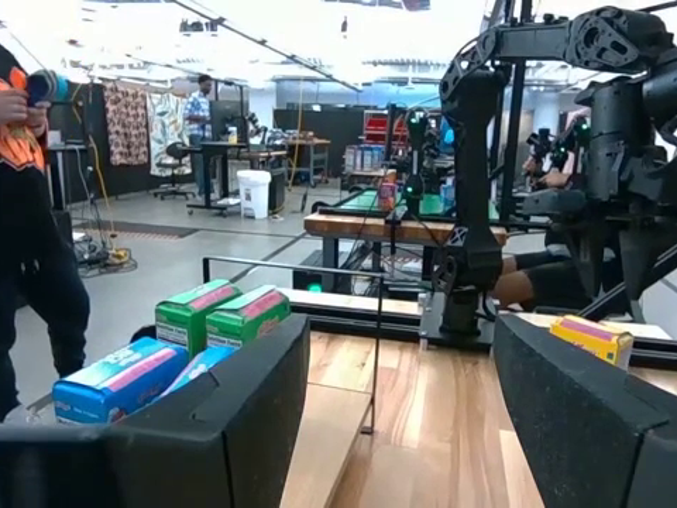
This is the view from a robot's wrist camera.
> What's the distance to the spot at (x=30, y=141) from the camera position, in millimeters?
roughly 1429 mm
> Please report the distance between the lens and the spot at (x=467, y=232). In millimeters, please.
roughly 663 mm
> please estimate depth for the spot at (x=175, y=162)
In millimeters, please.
roughly 5530 mm
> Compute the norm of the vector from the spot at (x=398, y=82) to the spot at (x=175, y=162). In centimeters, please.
roughly 275.6 cm
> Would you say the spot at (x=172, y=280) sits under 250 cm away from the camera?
no
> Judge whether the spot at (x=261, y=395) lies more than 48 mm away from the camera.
yes
